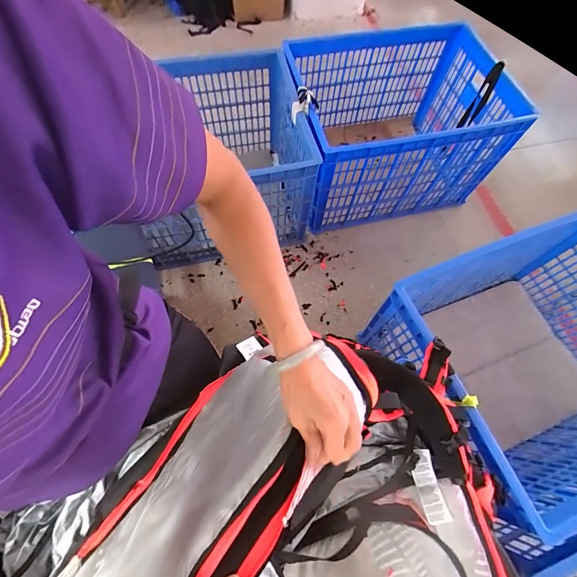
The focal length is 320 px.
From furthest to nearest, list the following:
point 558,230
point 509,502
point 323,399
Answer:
point 558,230, point 509,502, point 323,399

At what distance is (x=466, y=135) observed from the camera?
108.0 centimetres

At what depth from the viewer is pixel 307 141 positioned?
1.081 metres

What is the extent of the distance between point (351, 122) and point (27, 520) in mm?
1796

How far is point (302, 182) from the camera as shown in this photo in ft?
3.521

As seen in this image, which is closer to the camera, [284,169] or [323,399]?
[323,399]

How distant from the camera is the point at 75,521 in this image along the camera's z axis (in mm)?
541

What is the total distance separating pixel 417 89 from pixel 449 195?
1.845ft

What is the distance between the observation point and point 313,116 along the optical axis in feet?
3.289

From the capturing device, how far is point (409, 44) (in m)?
1.294

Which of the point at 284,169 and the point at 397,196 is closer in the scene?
the point at 284,169

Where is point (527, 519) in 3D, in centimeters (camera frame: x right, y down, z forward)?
(50.9, 49.2, 67.1)

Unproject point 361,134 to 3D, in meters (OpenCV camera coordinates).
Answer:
(0.382, -0.803, 1.646)

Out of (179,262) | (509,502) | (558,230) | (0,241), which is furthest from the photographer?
(179,262)

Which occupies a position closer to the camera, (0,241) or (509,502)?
(0,241)

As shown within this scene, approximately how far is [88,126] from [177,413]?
54.3 centimetres

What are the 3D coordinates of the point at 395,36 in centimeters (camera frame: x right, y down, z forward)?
(42.9, -100.7, 126.2)

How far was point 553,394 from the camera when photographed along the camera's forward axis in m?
1.127

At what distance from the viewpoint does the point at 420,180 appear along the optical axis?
49.21 inches

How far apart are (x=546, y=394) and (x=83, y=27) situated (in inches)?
59.54

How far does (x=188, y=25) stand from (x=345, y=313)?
6.503 feet

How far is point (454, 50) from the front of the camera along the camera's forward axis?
129.3 cm

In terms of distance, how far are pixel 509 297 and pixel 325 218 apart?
2.740 ft
